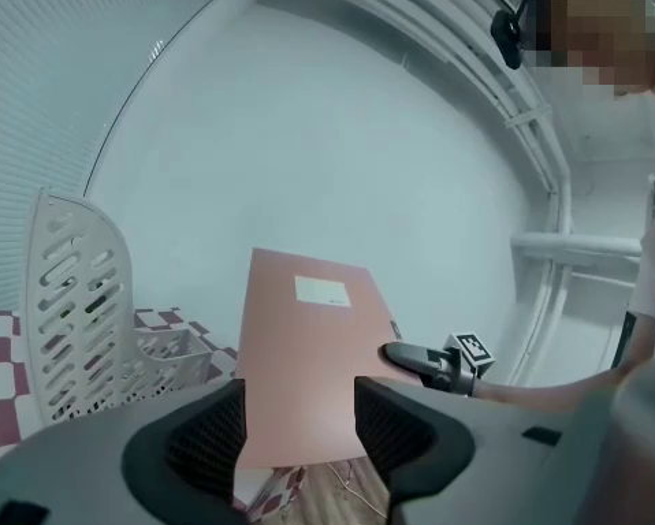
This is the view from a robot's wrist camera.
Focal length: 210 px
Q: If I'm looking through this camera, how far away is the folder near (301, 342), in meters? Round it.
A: About 0.23 m from the camera.
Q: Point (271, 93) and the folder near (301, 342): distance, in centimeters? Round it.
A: Roughly 117 cm.
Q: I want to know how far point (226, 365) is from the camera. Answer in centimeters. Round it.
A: Approximately 45 cm.
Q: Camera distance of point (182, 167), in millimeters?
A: Roughly 745 mm.
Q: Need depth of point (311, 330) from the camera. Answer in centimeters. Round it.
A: Roughly 25 cm from the viewpoint.
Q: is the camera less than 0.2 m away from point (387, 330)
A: no
